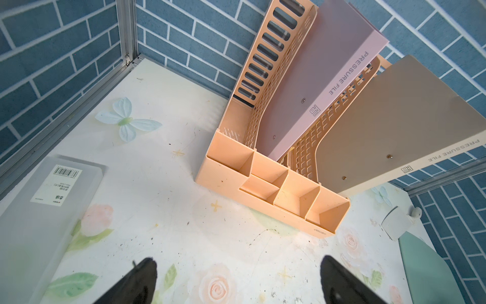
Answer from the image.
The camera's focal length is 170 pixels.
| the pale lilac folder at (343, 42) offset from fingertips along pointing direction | 20.9 centimeters. |
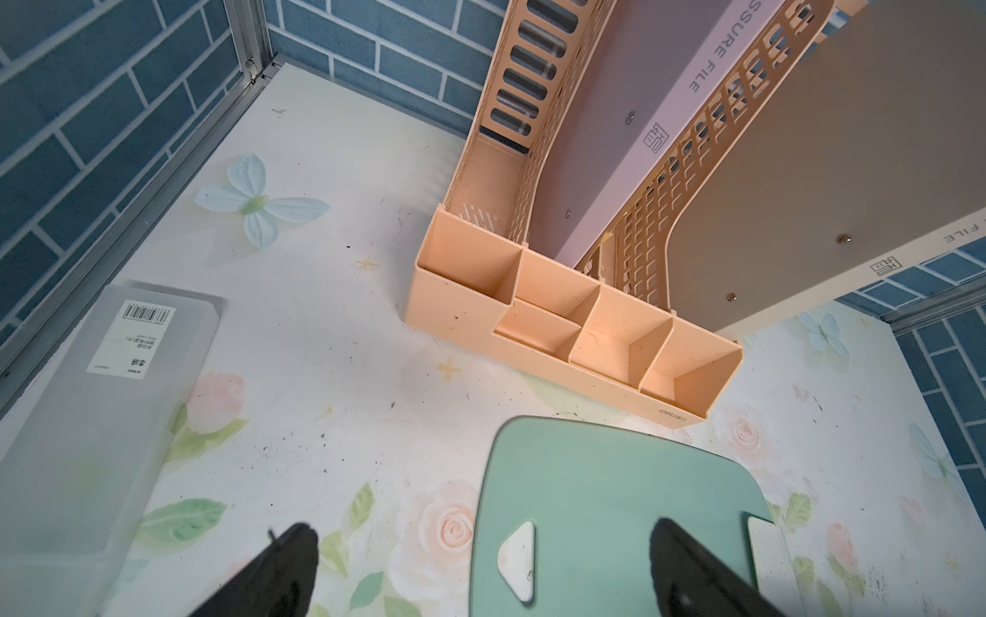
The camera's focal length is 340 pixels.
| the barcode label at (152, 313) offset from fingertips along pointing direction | 17.9 centimeters. |
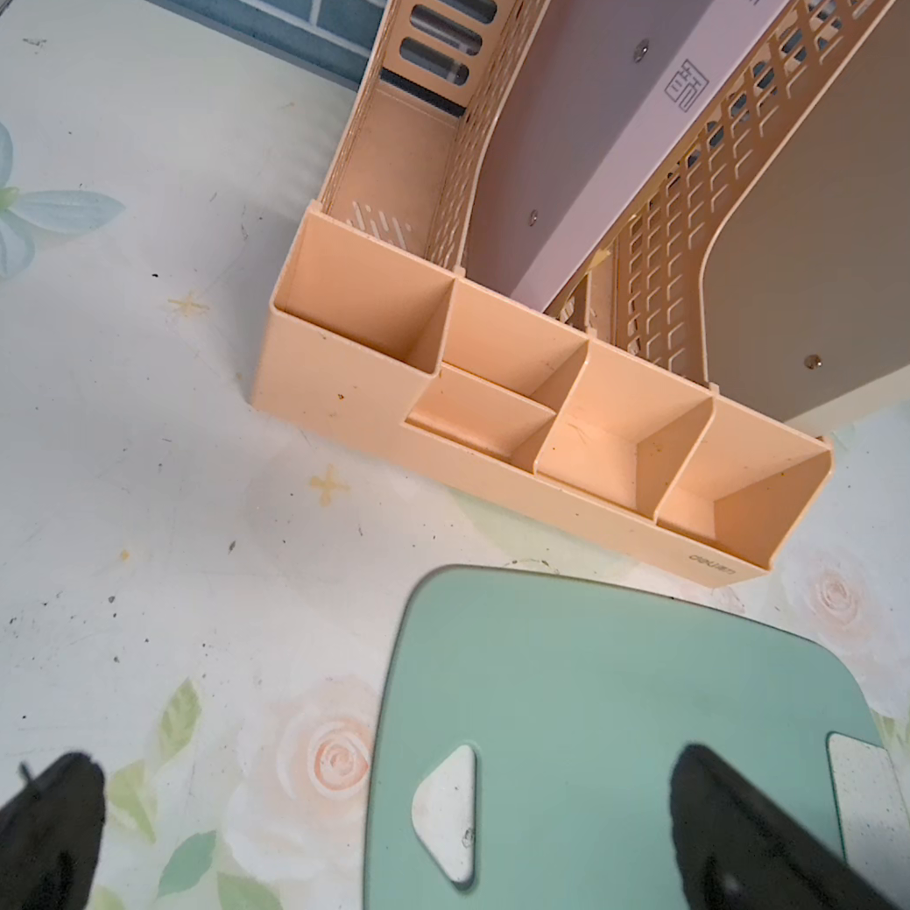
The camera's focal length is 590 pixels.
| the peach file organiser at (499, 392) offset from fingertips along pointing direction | 23.0 centimeters. |
